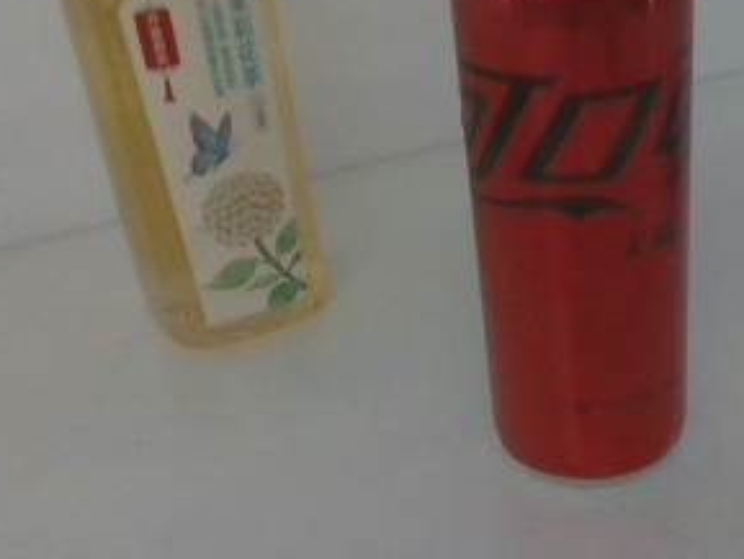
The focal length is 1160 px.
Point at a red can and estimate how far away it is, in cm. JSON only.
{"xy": [575, 207], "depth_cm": 27.5}
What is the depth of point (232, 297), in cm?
39.9
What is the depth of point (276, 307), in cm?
40.9
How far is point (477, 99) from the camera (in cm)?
27.3
